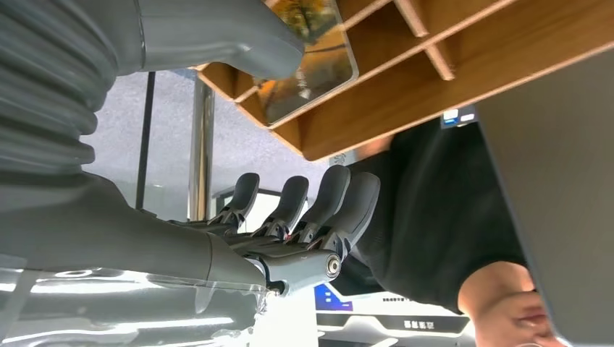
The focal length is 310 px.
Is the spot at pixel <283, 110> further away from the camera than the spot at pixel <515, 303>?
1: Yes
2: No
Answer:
2
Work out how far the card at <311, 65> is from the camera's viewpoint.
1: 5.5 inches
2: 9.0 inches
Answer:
1
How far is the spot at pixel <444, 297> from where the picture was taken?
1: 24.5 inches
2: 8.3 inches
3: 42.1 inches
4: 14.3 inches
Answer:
1
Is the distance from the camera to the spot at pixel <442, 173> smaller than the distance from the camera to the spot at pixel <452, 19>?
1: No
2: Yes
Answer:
1
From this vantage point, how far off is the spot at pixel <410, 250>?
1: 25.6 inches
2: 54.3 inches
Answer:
1
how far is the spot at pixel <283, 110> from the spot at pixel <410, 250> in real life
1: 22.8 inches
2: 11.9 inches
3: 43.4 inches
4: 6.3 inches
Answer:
1
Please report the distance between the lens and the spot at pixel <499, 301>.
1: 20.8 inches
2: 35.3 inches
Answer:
1
